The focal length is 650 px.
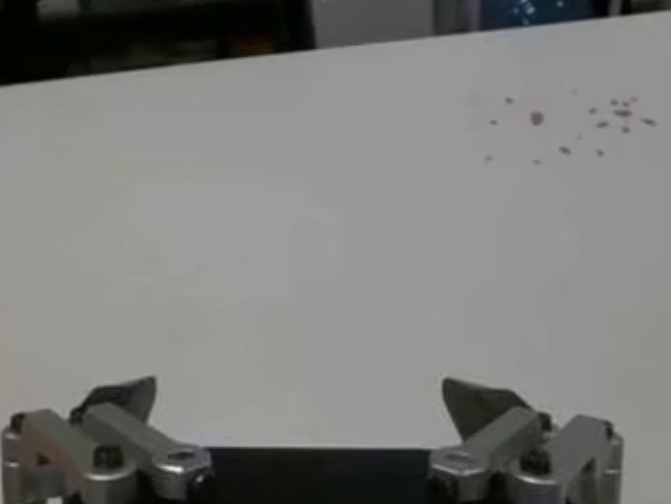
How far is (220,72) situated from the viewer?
1.918 feet

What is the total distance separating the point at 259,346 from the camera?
336 millimetres

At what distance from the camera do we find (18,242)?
42.8 centimetres

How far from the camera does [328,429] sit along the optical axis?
297 millimetres

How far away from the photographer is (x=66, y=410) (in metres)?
0.32

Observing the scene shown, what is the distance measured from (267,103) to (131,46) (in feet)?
5.44

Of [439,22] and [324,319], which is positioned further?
[439,22]

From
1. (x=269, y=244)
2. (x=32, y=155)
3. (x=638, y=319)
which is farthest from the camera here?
(x=32, y=155)

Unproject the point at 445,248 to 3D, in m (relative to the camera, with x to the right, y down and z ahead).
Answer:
(0.061, -0.003, 0.377)

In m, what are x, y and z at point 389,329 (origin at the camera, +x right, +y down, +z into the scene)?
(0.027, 0.039, 0.337)

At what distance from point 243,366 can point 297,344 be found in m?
0.03

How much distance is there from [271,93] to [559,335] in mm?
320

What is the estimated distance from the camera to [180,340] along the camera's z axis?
13.59 inches

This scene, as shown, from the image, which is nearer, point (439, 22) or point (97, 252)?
point (97, 252)

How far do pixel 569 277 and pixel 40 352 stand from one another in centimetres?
29.0

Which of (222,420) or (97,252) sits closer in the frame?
(222,420)

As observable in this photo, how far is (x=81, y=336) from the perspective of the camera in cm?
35.6

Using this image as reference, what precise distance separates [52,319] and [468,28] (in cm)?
147.7

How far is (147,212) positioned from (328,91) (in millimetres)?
187

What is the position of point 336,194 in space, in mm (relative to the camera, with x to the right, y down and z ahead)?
(-1, -38, 427)

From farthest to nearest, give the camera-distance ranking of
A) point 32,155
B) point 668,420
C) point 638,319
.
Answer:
point 32,155 > point 638,319 > point 668,420

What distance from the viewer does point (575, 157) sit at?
16.83 inches

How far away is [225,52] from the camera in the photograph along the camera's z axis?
6.413 feet
